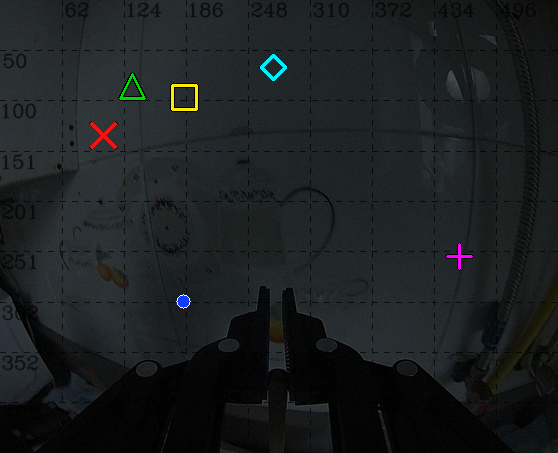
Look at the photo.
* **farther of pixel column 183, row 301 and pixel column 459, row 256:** pixel column 183, row 301
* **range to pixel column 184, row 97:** 22.4 cm
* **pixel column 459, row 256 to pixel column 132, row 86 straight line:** 38.7 cm
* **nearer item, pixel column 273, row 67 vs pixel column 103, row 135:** pixel column 273, row 67
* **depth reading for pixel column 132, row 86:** 23.0 cm
